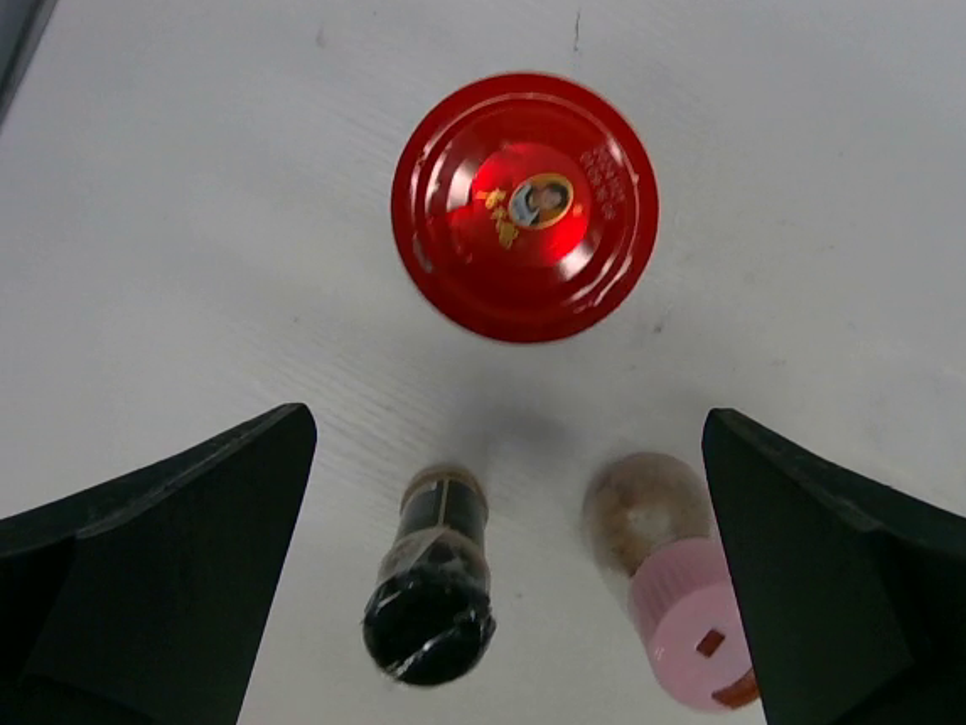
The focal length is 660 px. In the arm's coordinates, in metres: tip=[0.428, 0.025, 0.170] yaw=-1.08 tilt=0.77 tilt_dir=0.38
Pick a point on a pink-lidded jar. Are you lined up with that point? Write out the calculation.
Pink-lidded jar: pixel (649, 523)
Where the gripper would land if lowered vertically: (485, 342)
Gap right in the picture ~ 0.075 m
Gap up in the picture ~ -0.083 m
Picture right, in the arm's axes = (cos(yaw), sin(yaw)) = (cos(-1.08), sin(-1.08)) = (0.471, -0.882)
Picture up, in the arm's axes = (-sin(yaw), cos(yaw)) = (0.882, 0.471)
Move = gap right * picture right + gap up * picture up = 0.075 * (0.471, -0.882) + (-0.083) * (0.882, 0.471) = (-0.038, -0.105) m
New position = tip + move = (0.428, 0.025) + (-0.038, -0.105) = (0.390, -0.080) m
Length of the move = sqrt((-0.038)**2 + (-0.105)**2) = 0.112 m
Lined up (within 0.02 m)? 0.112 >= 0.02, so no
